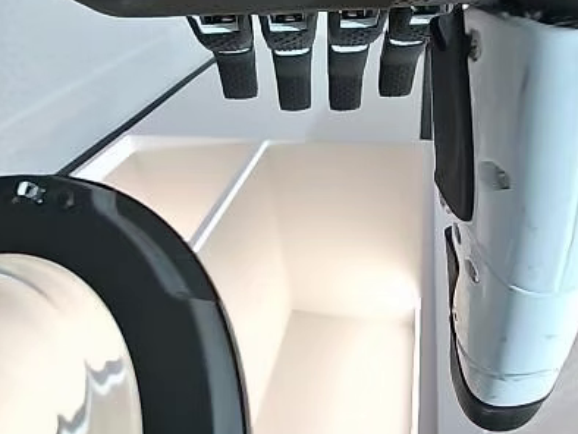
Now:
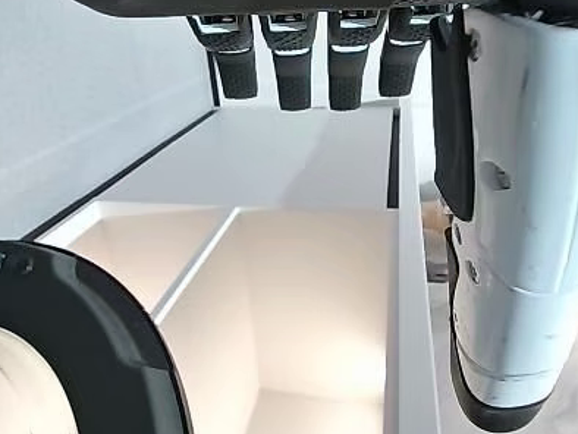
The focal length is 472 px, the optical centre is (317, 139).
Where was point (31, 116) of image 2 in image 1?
[56, 50]
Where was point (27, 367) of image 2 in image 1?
[73, 296]
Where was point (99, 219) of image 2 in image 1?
[132, 152]
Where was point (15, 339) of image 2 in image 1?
[60, 270]
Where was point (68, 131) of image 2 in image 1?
[93, 64]
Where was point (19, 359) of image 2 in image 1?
[66, 289]
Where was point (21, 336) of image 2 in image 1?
[66, 267]
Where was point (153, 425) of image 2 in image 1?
[201, 353]
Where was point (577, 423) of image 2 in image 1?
out of view
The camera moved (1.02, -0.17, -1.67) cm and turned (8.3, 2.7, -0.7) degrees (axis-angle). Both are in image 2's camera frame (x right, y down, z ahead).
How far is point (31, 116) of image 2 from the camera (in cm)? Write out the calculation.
In image 1: (56, 50)
Lens distortion: small
Corrected for the turn = (56, 50) rotated by (-8.3, -2.7, 0.7) degrees = (32, 115)
Shift in x = 32 - 31 = 1 px, too small to triangulate
Depth ≈ 70.5 cm
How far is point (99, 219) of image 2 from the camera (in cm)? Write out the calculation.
In image 1: (132, 152)
Lens distortion: small
Corrected for the turn = (132, 152) rotated by (-8.3, -2.7, 0.7) degrees = (102, 220)
Shift in x = 102 - 99 = 3 px, too small to triangulate
Depth ≈ 78.3 cm
